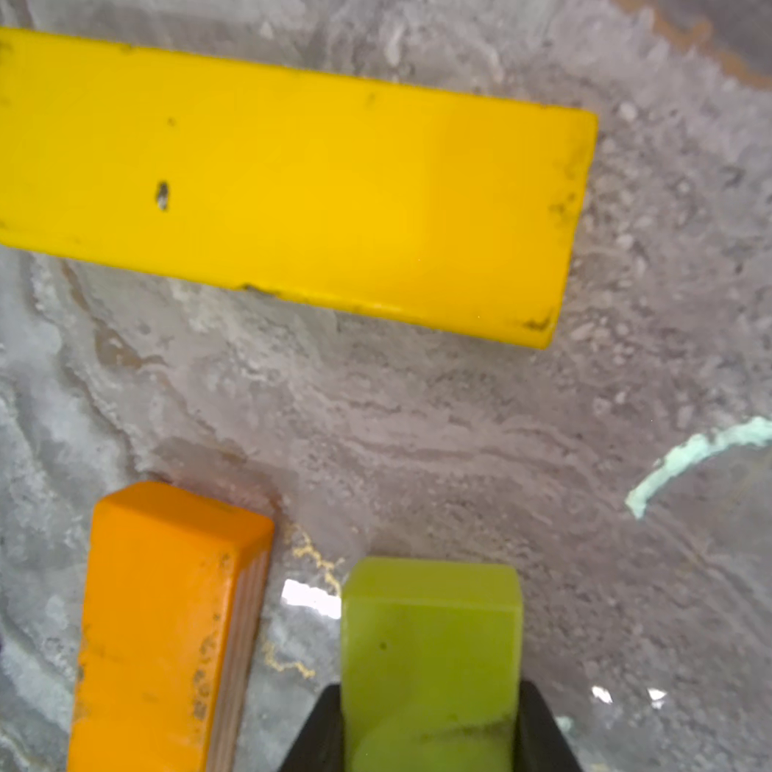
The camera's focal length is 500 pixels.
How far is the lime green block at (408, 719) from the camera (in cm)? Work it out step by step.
Actual span ≈ 2.9 cm
Edges: (344, 719), (514, 719)
Span in the image = 514 − 344 = 170 px
Distance = focal length × actual span / span in the image = 500 × 2.9 / 170 = 8.5 cm
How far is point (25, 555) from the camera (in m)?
0.108
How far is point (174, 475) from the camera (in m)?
0.100
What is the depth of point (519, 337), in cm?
7.1
